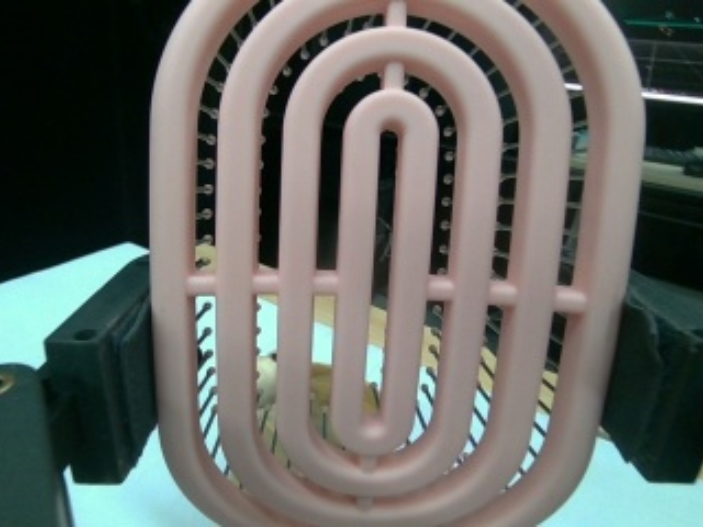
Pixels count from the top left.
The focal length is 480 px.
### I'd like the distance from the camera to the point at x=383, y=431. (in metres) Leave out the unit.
0.079

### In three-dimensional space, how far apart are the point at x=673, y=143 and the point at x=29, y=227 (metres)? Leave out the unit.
1.755

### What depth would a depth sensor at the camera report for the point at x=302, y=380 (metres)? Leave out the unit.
0.077

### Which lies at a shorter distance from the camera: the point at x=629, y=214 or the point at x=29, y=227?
point at x=629, y=214

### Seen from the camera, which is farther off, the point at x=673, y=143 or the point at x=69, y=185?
point at x=673, y=143

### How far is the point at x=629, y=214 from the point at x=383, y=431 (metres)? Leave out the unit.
0.052

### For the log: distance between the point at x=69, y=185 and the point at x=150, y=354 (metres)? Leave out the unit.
1.312

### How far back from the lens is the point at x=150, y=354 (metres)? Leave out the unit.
0.077

